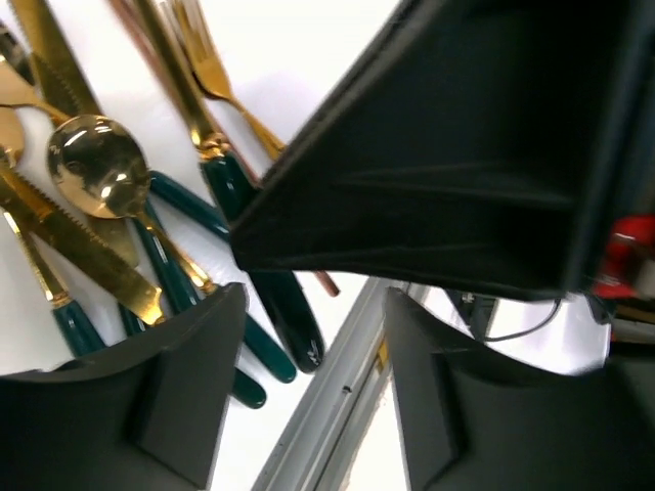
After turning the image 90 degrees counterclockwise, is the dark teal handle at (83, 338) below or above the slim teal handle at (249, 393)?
Below.
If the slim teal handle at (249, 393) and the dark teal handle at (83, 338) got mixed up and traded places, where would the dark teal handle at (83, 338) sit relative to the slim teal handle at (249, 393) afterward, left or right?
Right.
